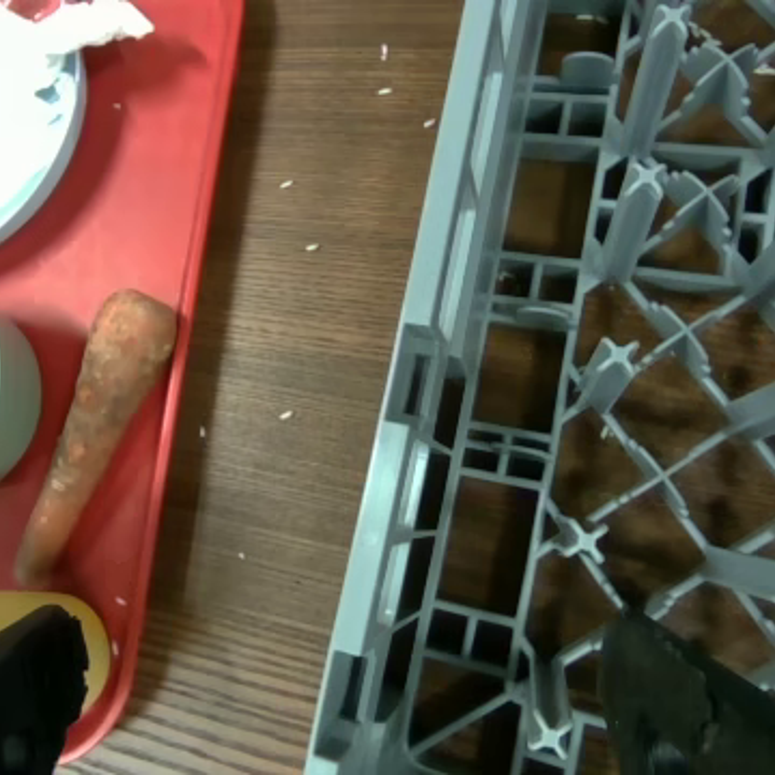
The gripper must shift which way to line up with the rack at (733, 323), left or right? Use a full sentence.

To center on the rack at (733, 323), the arm must translate right.

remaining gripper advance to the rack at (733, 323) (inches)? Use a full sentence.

In the gripper's forward direction, the gap from the tips to the rack at (733, 323) measures 7.3 inches.

